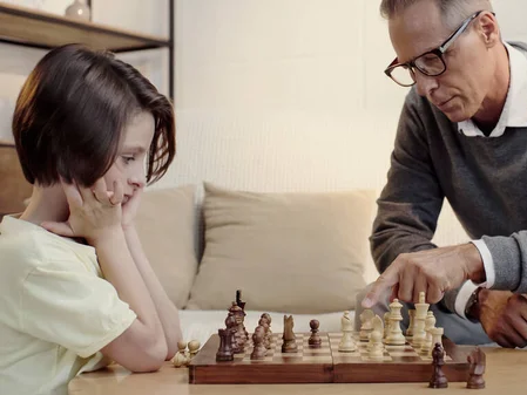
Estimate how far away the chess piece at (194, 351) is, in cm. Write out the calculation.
Opposite edges: (191, 340), (191, 360)
True size ≈ 3.4 cm
Apparent size = 360 - 340 = 20 px
Focal length ≈ 860 px
Depth = focal length * true size / apparent size = 860 * 3.4 / 20 = 146.2 cm
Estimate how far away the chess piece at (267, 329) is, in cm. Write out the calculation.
Opposite edges: (265, 312), (267, 348)
True size ≈ 6.2 cm
Apparent size = sqrt((267 - 265)^2 + (348 - 312)^2) = 36 px
Depth = focal length * true size / apparent size = 860 * 6.2 / 36 = 148.1 cm
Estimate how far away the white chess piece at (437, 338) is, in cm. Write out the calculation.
Opposite edges: (435, 327), (433, 347)
True size ≈ 3.3 cm
Apparent size = sqrt((435 - 433)^2 + (347 - 327)^2) = 20 px
Depth = focal length * true size / apparent size = 860 * 3.3 / 20 = 141.9 cm
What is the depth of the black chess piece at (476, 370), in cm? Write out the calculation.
Opposite edges: (476, 347), (475, 389)
True size ≈ 5.9 cm
Apparent size = sqrt((476 - 475)^2 + (389 - 347)^2) = 42 px
Depth = focal length * true size / apparent size = 860 * 5.9 / 42 = 120.8 cm
